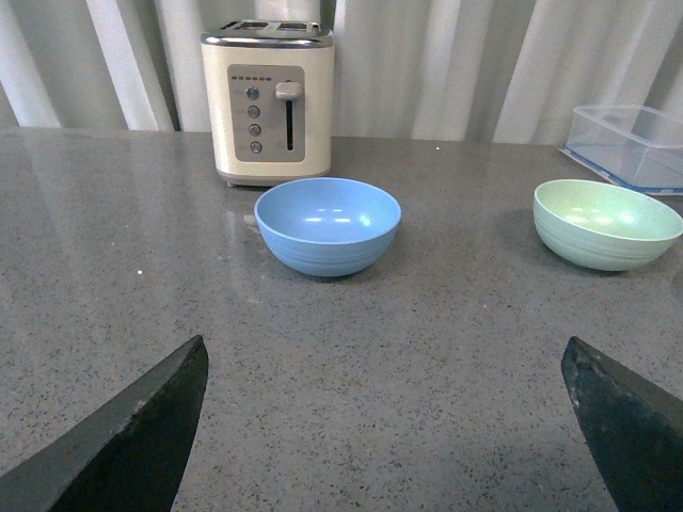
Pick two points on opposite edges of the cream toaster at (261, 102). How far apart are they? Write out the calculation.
Real size ≈ 14.3 cm
Opposite edges: (209, 102), (331, 102)
Size in the image = 331 - 209 = 122 px
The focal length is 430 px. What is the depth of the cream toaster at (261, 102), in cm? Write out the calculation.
Depth = focal length · real size / size in the image = 430 · 14.3 / 122 = 50.4 cm
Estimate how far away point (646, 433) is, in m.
0.076
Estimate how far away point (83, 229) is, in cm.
45.8
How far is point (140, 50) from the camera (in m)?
0.689
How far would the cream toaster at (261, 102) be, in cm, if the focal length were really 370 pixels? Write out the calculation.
Depth = focal length · real size / size in the image = 370 · 14.3 / 122 = 43.4 cm
